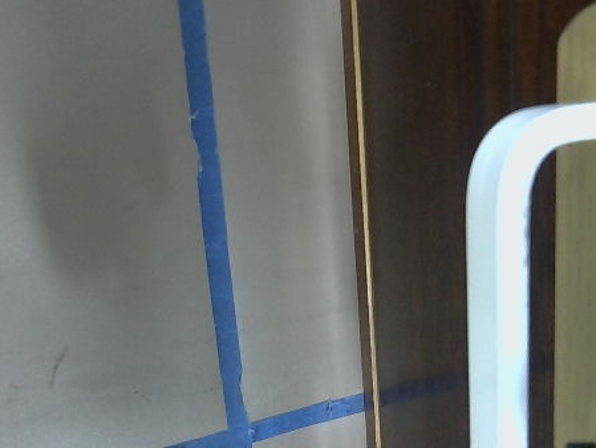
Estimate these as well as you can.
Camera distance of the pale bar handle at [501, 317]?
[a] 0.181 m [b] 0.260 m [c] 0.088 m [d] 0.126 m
d
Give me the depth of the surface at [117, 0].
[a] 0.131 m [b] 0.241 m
b
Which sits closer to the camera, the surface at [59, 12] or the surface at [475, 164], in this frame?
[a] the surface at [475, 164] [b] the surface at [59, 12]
a
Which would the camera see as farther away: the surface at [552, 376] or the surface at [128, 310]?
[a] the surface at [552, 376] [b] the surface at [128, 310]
b
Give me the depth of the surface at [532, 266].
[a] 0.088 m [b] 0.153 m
b
